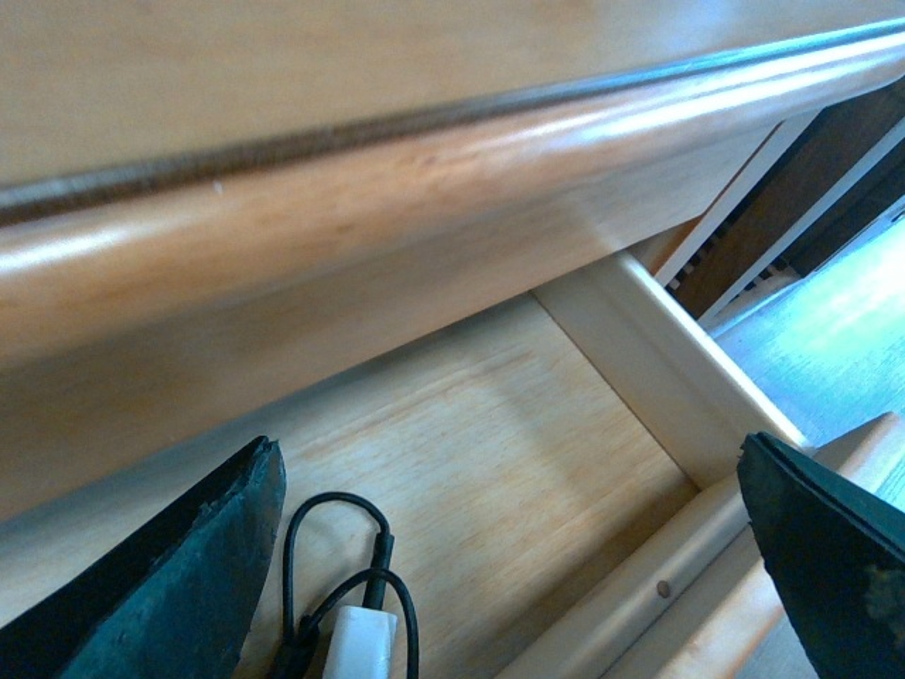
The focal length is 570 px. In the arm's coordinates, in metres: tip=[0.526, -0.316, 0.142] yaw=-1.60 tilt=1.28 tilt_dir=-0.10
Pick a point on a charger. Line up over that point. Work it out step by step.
Charger: at (357, 644)
Spot straight below the gripper: (385, 658)
Gap right in the image ≈ -0.011 m
Gap up in the image ≈ 0.004 m
Image right, in the arm's axes = (cos(yaw), sin(yaw)) = (cos(-1.60), sin(-1.60)) = (-0.029, -1.000)
Image up, in the arm's axes = (-sin(yaw), cos(yaw)) = (1.000, -0.029)
Move = gap right × image right + gap up × image up = -0.011 × (-0.029, -1.000) + 0.004 × (1.000, -0.029) = (0.004, 0.011) m
Goal = tip + move = (0.526, -0.316) + (0.004, 0.011) = (0.530, -0.305) m
Distance to move = √(0.004² + 0.011²) = 0.012 m
Lined up already (within 0.02 m)? 0.012 < 0.02, so yes
